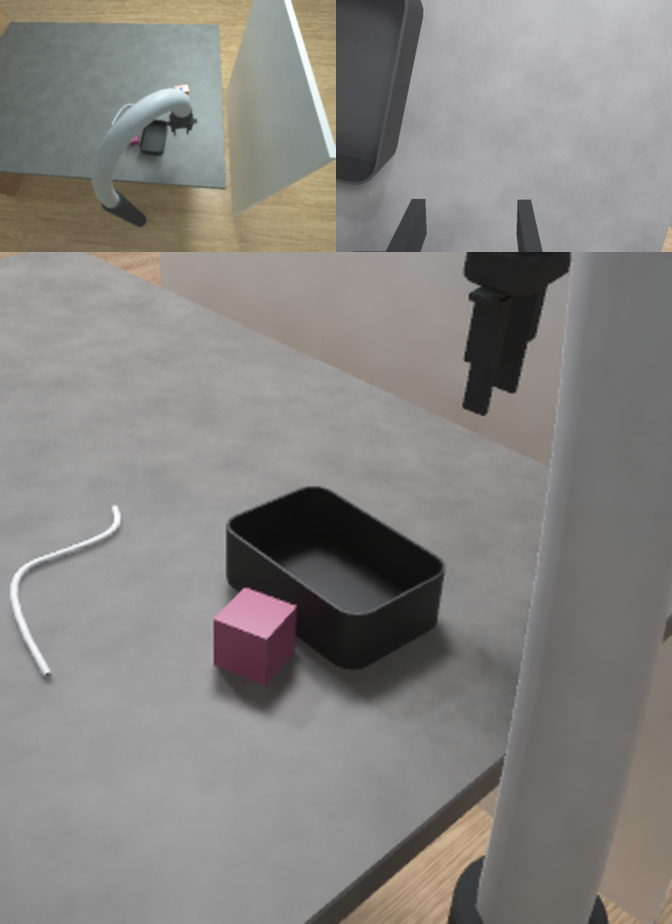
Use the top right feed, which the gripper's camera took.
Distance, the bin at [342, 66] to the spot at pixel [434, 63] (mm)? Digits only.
82
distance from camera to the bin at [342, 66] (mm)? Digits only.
300
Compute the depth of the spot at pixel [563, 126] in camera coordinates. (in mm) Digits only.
321
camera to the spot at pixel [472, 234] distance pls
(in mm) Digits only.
344
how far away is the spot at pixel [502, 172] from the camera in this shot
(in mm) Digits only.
330
